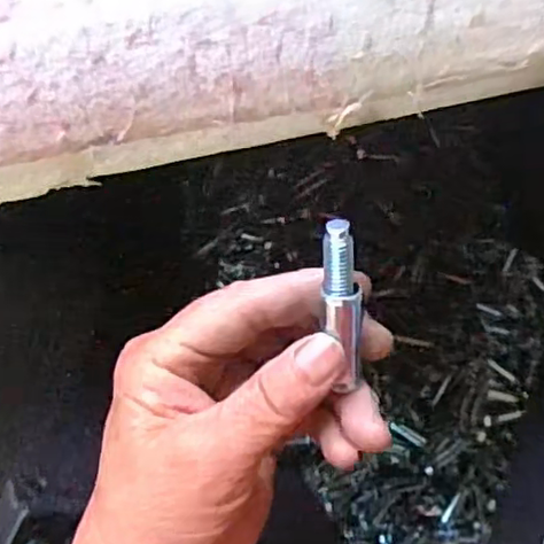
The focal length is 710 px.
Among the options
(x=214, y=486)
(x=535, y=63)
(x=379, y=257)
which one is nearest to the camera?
(x=214, y=486)

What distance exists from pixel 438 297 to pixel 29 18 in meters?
0.473

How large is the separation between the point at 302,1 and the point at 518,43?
7.1 cm

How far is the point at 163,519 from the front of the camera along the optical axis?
0.714ft

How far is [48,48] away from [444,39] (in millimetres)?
128

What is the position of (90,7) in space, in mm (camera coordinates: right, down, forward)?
(-59, -86, 225)

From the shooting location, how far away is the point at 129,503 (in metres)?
0.221

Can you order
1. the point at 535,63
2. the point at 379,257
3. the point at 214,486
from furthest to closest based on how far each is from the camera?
the point at 379,257
the point at 535,63
the point at 214,486

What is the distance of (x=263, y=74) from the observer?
0.230m

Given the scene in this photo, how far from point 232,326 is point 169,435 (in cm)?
4.0

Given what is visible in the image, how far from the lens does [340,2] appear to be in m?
0.230

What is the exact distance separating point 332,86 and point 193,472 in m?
0.130

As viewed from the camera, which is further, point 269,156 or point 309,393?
point 269,156

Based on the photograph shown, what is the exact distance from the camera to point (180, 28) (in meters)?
0.226

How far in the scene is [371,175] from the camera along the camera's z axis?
0.666 m

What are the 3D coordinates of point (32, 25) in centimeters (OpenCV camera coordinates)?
(-7.7, -8.0, 22.3)

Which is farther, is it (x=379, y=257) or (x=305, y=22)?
(x=379, y=257)

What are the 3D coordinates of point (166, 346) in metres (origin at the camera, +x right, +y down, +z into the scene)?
(-0.035, 0.024, 0.235)

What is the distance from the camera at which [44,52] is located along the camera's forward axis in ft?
0.730

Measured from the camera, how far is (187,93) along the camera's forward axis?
0.229 m

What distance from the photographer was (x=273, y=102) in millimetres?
234

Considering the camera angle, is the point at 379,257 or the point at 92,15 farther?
the point at 379,257
